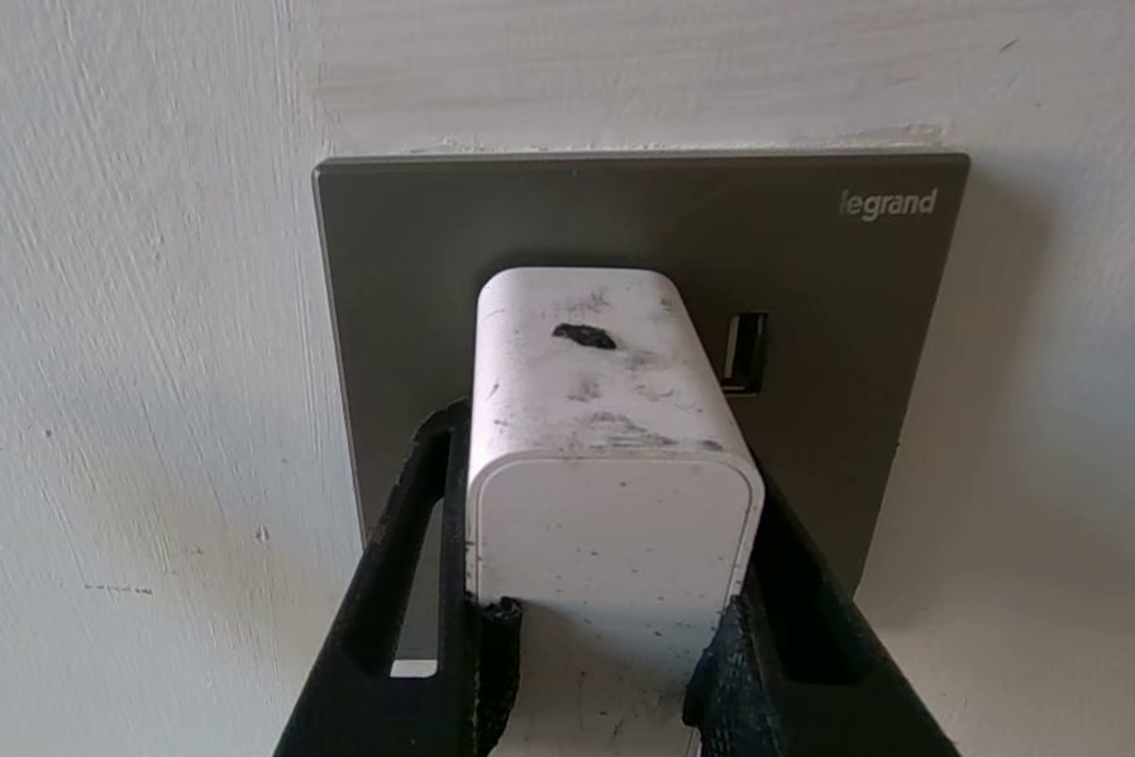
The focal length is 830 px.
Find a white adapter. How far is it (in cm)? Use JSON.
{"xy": [613, 498], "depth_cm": 8.9}
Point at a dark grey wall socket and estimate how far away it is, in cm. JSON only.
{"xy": [792, 238], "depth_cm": 12.5}
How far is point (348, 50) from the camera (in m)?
0.119
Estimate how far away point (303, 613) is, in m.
0.167
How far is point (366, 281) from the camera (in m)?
0.128
